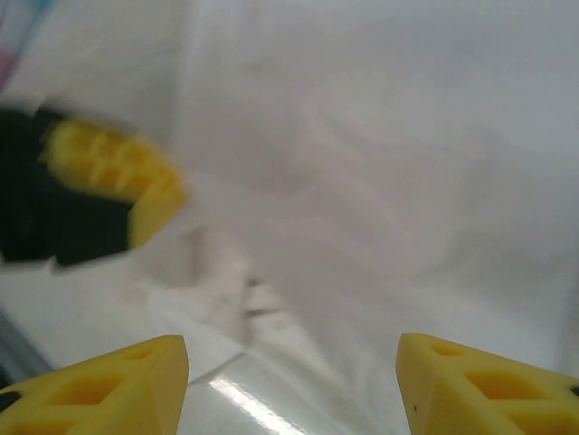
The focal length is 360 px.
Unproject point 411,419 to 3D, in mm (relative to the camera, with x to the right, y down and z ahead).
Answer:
(30, 48, 85)

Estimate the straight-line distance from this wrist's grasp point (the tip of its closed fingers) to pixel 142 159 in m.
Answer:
0.127

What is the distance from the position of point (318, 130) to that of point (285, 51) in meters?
0.097

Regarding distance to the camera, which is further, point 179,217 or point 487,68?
point 179,217

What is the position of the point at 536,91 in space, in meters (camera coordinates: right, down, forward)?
(0.162, -0.082, 0.228)

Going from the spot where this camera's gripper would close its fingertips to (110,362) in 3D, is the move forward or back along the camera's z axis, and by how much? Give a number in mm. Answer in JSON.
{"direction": "back", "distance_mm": 18}

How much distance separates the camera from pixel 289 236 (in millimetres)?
275

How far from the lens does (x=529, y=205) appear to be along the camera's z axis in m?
0.212

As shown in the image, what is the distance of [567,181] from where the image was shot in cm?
20.7

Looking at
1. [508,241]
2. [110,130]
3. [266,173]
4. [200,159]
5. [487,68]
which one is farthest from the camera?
[200,159]

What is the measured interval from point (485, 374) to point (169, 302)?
278 mm

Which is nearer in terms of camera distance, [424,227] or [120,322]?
[424,227]

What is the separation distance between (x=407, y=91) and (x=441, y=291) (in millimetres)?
149

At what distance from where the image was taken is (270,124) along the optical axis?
314 mm

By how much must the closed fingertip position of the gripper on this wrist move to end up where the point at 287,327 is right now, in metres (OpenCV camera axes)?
(0.000, 0.043, 0.162)

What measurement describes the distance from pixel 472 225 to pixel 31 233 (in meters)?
0.235

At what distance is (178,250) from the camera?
1.042ft

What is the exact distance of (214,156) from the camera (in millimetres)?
331

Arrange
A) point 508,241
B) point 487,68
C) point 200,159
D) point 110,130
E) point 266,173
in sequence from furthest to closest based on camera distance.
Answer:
point 200,159 → point 266,173 → point 487,68 → point 508,241 → point 110,130

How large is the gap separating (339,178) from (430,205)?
0.225 ft

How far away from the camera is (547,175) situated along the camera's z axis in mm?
212

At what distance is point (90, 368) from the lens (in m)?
0.073

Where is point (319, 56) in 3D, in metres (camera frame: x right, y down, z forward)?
(0.030, -0.143, 0.312)

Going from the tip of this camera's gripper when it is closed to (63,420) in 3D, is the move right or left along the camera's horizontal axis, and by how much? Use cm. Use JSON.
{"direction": "left", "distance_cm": 3.8}

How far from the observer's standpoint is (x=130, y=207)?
5.97 inches

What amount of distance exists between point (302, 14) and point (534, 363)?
330mm

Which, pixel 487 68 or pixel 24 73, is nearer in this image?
pixel 487 68
